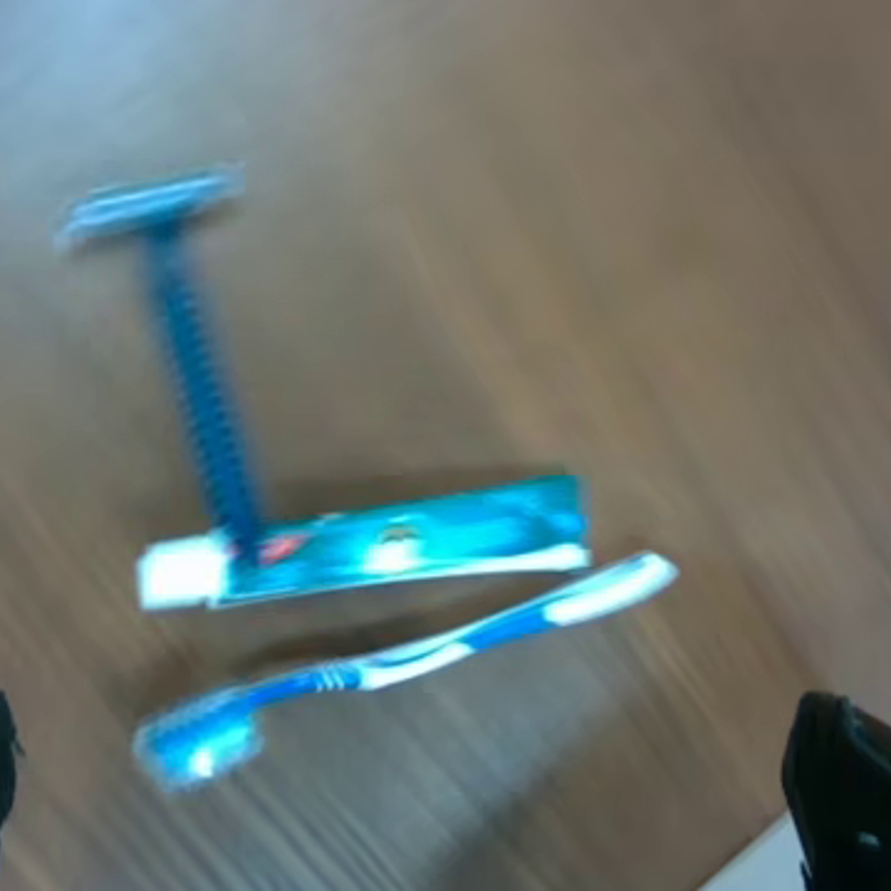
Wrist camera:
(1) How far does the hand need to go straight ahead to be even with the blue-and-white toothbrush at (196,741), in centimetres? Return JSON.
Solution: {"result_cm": 11.4}
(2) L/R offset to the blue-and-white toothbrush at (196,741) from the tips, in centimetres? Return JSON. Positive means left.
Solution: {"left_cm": 6.5}
